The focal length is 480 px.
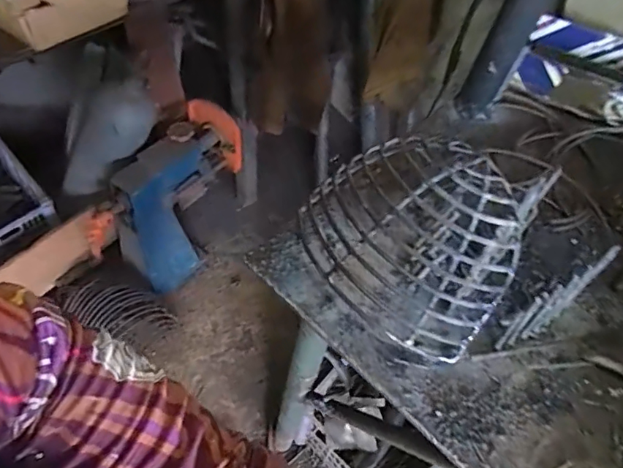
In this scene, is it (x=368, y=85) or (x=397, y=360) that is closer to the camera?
(x=397, y=360)

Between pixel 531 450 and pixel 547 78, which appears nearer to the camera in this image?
pixel 531 450

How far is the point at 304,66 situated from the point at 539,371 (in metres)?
0.96

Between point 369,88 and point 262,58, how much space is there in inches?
12.00

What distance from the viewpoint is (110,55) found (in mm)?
1340

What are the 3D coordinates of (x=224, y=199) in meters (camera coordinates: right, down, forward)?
(-0.314, -0.126, 1.745)

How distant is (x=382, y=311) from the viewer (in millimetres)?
516

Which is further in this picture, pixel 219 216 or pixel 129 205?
pixel 219 216

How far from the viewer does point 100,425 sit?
10.96 inches

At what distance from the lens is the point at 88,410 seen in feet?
0.91

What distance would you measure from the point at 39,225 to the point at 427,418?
1.22 metres

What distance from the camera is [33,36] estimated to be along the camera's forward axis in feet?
2.91

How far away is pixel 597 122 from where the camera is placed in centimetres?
71.3

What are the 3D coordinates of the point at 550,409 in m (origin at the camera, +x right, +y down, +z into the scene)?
(0.237, 0.174, 0.479)

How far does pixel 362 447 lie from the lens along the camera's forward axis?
3.753ft

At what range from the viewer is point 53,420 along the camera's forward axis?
271mm

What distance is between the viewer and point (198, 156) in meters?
1.30

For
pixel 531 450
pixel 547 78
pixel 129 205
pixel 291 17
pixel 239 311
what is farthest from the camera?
pixel 239 311

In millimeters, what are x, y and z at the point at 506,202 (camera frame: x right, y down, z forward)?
(190, -31, 470)

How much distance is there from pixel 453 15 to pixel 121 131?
0.90m

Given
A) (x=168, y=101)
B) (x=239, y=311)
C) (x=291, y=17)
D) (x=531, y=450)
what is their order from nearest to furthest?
(x=531, y=450) < (x=291, y=17) < (x=168, y=101) < (x=239, y=311)

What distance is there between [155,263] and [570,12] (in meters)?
1.18

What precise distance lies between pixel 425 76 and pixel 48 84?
125.7 centimetres
